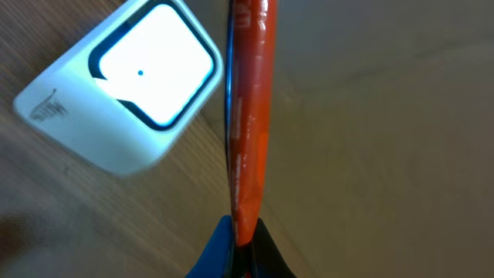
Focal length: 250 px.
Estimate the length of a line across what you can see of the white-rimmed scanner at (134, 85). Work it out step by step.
Physical size ≈ 13.2 cm
Edge pixels: (66, 146), (201, 26)
Size in pixels = sqrt((201 - 66)^2 + (146 - 26)^2) = 181 px
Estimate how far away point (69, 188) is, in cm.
17.6
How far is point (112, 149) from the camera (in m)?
0.172
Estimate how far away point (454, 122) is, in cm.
21.5
